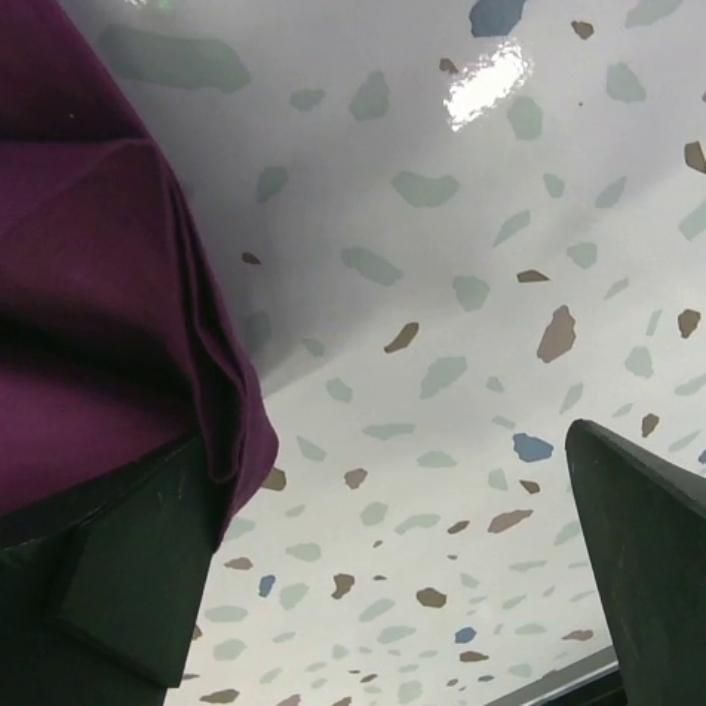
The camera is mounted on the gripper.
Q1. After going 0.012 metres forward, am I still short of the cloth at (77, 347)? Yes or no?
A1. Yes

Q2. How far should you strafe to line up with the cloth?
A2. For the cloth: 0.089 metres left.

